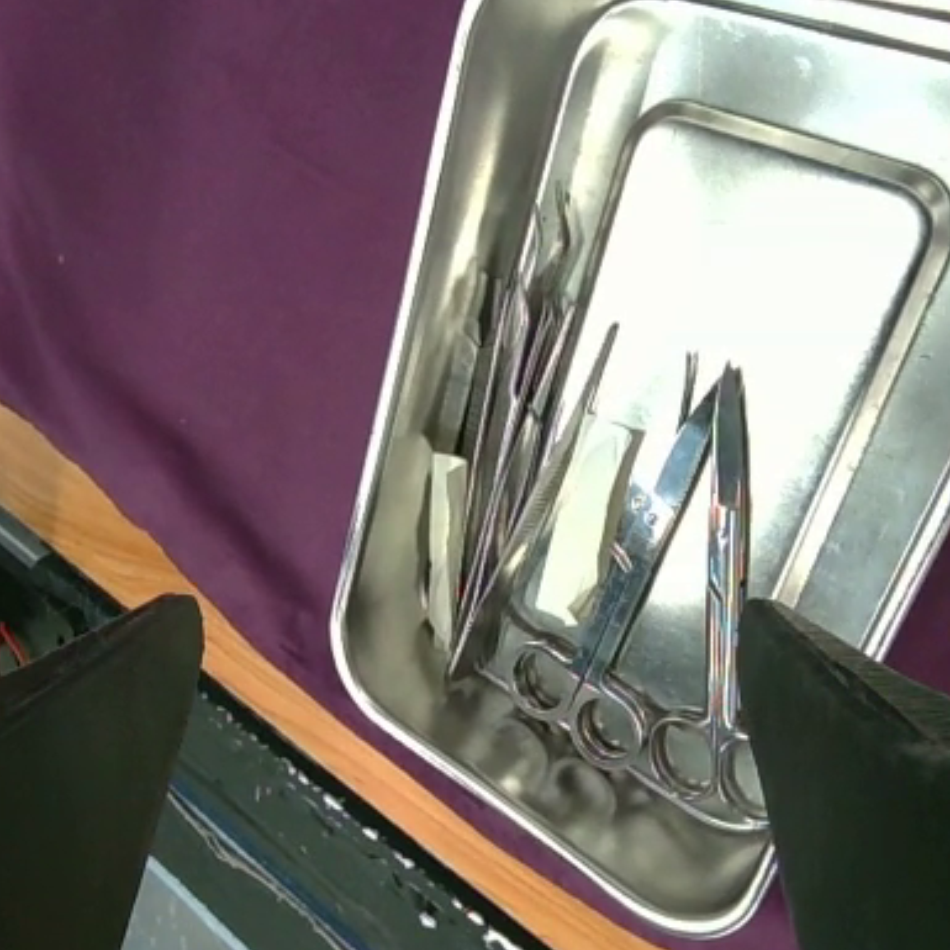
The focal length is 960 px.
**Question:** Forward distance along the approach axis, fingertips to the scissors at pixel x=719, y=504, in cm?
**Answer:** Something like 9.6 cm.

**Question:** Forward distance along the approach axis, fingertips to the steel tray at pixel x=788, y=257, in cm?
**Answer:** Something like 13.1 cm.

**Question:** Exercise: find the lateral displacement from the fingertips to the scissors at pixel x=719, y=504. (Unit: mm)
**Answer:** Should be 68 mm right.

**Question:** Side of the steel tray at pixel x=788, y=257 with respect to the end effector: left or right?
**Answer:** Right, as far as I can tell.

